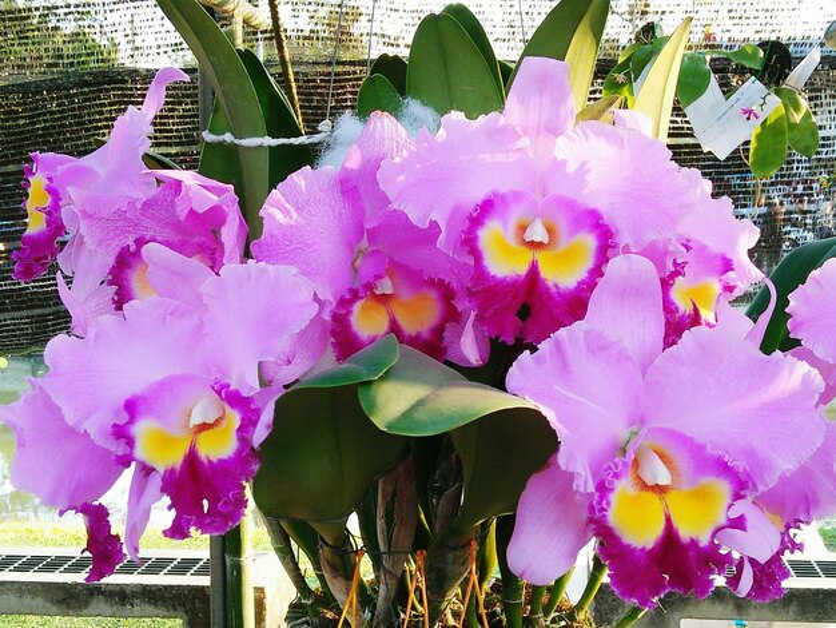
the white plant tag_width: 5.3 centimeters
the yellow orchid throat @ (665, 501) span across: 5.6 centimeters
true distance the green leaf @ (326, 444) to the yellow orchid throat @ (665, 501): 17.2 centimeters
the white string tie span: 7.3 centimeters
real length of the ruffled pink petal @ (737, 401): 9.0 centimeters
